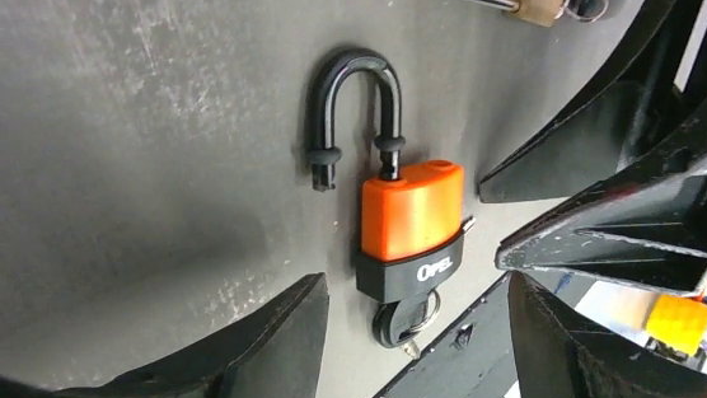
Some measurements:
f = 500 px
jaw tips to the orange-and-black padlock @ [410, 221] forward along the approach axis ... 1 inch
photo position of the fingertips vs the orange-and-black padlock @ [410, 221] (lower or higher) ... lower
